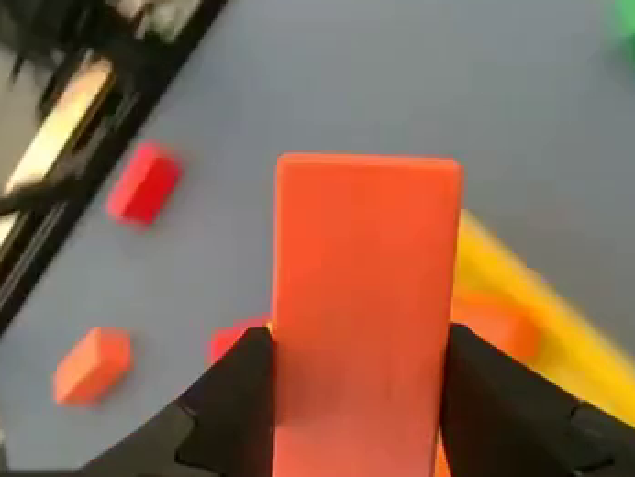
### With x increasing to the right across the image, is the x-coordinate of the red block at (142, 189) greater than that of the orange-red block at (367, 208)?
no

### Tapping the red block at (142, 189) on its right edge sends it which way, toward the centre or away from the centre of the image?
away from the centre

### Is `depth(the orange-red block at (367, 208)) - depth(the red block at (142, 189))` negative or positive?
negative

